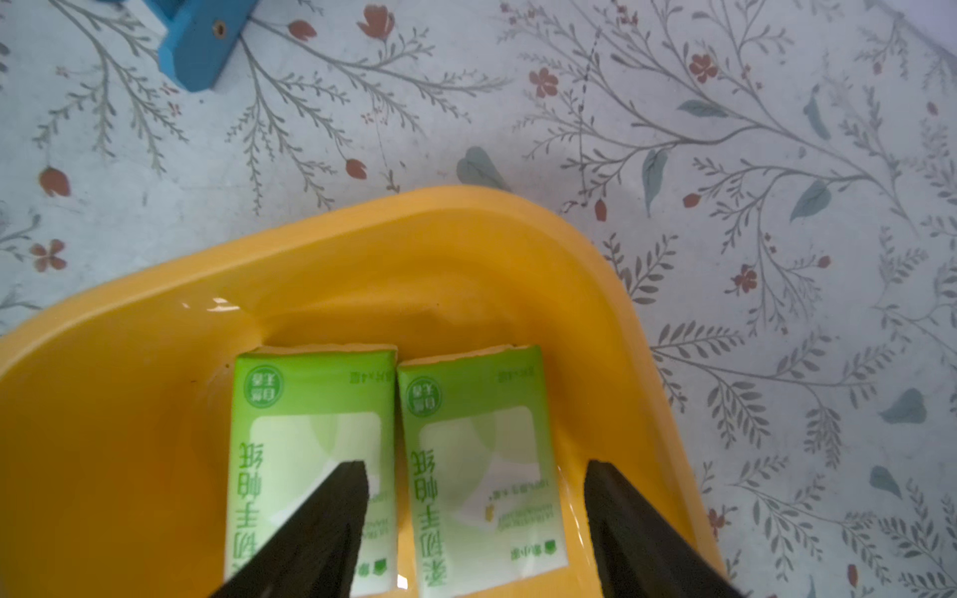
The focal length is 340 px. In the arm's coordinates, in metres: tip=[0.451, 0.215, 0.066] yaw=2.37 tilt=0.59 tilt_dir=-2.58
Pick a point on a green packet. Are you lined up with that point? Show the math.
Green packet: pixel (483, 480)
Where the gripper would land: (466, 458)
Offset right in the image: about 0.007 m
Offset up in the image: about -0.007 m
Image right, in the arm's axes = (cos(yaw), sin(yaw)) = (cos(2.37), sin(2.37)) = (-0.717, 0.697)
Image up, in the arm's axes = (-sin(yaw), cos(yaw)) = (-0.697, -0.717)
Move = offset right * image right + offset up * image up = 0.007 * (-0.717, 0.697) + (-0.007) * (-0.697, -0.717) = (0.000, 0.010) m
Target = tip + move = (0.451, 0.215) + (0.000, 0.010) = (0.451, 0.225) m
Distance to move = sqrt(0.000^2 + 0.010^2) = 0.010 m
Lined up (within 0.02 m)? 0.010 < 0.02, so yes
